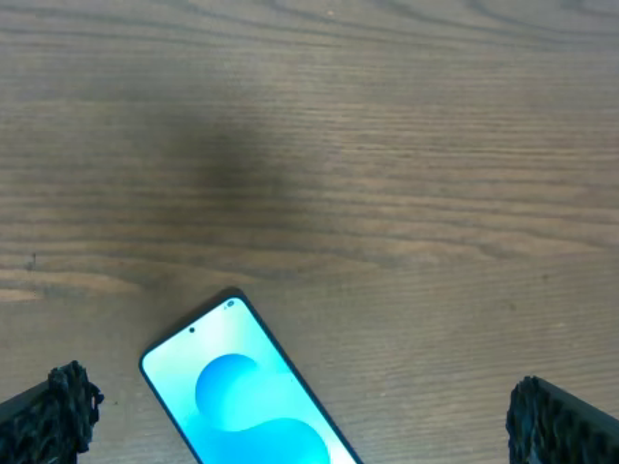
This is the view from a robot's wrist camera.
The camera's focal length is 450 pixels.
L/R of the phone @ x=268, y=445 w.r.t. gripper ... Left
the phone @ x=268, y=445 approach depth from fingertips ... 11.0 centimeters
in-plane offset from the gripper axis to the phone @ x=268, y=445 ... Left by 1.9 centimeters, down by 14.6 centimeters
